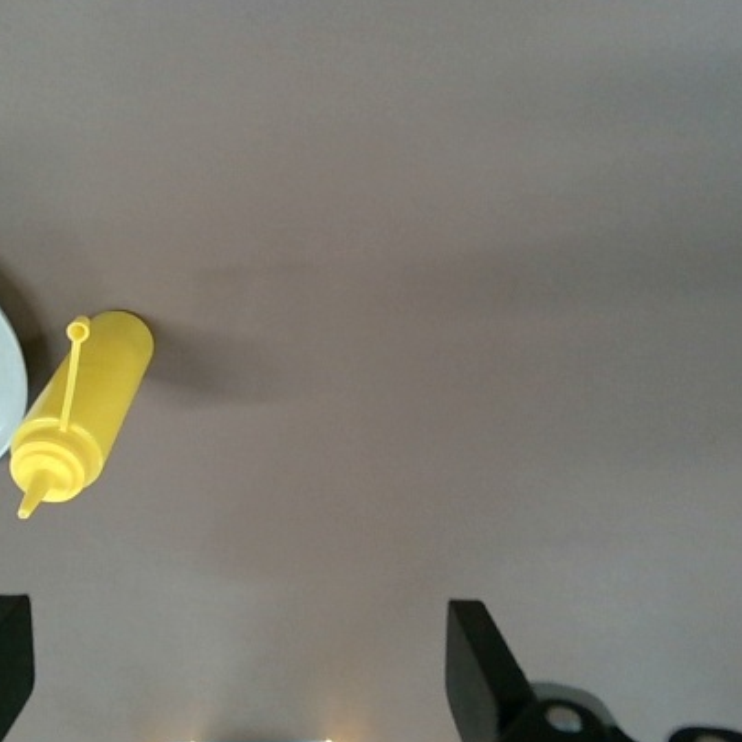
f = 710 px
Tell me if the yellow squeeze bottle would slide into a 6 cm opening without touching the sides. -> Yep.
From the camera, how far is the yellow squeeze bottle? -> 34.2 cm.
